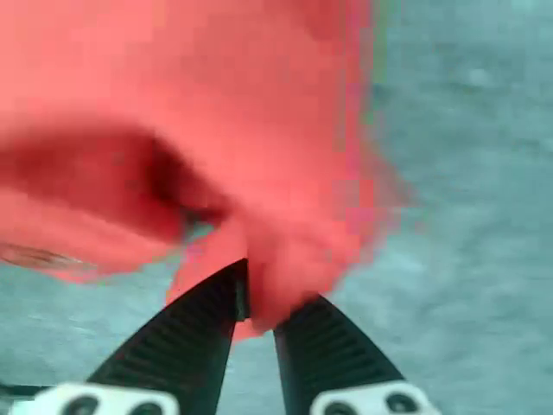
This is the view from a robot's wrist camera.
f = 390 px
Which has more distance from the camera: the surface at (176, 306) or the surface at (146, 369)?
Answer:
The surface at (176, 306).
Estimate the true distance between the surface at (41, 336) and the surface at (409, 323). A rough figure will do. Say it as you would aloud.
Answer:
Eight inches.
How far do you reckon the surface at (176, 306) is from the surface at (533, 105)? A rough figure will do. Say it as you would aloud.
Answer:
Five inches.
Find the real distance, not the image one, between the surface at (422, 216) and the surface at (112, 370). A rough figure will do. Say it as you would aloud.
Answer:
Five inches.
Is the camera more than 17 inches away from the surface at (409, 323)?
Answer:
No.
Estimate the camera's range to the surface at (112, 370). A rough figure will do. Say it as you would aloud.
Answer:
Three inches.
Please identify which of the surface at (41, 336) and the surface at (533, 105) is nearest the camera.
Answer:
The surface at (533, 105).
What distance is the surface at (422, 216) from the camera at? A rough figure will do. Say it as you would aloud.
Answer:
Six inches.
